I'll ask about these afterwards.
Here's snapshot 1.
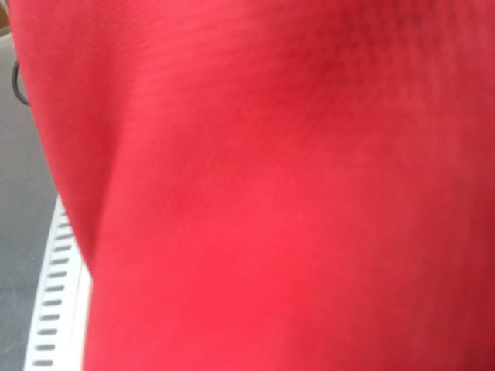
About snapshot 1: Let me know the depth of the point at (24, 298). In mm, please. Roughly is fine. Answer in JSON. {"estimate_mm": 271}
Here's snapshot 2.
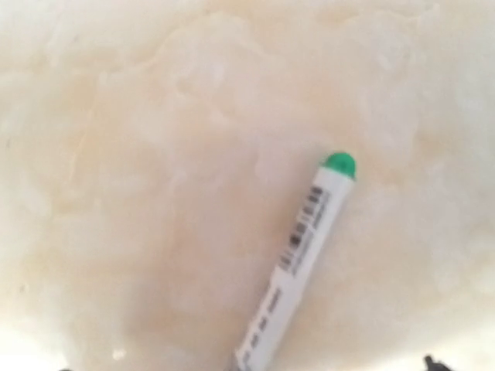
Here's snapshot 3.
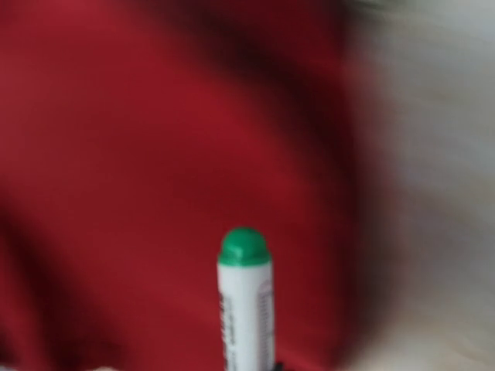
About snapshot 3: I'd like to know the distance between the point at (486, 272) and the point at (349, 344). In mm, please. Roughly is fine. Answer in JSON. {"estimate_mm": 91}
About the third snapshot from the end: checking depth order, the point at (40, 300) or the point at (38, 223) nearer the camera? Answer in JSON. {"estimate": "point at (40, 300)"}
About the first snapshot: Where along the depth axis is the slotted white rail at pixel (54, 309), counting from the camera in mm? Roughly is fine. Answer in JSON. {"estimate_mm": 259}
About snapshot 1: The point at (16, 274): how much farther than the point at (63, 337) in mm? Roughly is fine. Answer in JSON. {"estimate_mm": 42}
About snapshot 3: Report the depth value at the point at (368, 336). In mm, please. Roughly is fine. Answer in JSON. {"estimate_mm": 221}
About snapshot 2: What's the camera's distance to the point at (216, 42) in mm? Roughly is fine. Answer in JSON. {"estimate_mm": 123}
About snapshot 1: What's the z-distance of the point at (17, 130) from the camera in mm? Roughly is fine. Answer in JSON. {"estimate_mm": 398}
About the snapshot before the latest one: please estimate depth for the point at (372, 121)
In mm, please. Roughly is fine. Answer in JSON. {"estimate_mm": 134}
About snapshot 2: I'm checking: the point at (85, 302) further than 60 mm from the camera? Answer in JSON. {"estimate": true}
